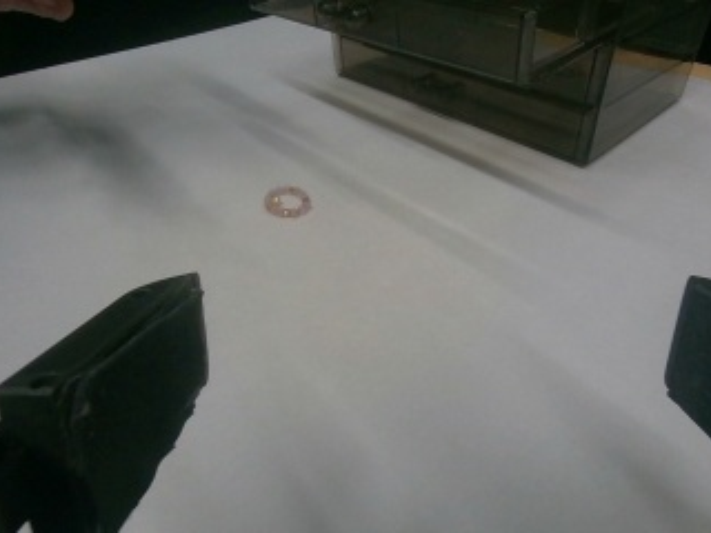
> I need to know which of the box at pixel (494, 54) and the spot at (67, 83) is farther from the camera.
spot at (67, 83)
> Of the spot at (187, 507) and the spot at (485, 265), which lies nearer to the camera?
spot at (187, 507)
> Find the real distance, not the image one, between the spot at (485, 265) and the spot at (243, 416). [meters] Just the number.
0.121
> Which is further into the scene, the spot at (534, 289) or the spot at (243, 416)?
spot at (534, 289)
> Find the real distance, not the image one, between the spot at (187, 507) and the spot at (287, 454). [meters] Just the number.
0.033
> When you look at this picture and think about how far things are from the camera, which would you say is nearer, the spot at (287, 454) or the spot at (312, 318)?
spot at (287, 454)
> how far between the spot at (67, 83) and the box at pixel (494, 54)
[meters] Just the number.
0.413
